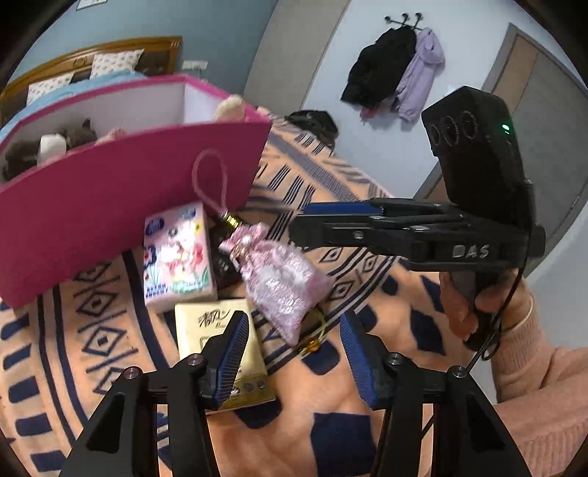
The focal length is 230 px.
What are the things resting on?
An orange and navy patterned cloth.
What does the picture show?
A hand holds a black gripper device over a patterned cloth with a crumpled pink item, small printed pads or packs and a large magenta box, in a room with clothes hanging on the wall.
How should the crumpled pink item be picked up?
Pinch it gently from above.
For this image, determine the depth of the point at 273,291. I need it in cm. Reply in plain English.
From the look of it, the point at 273,291 is 15.7 cm from the camera.
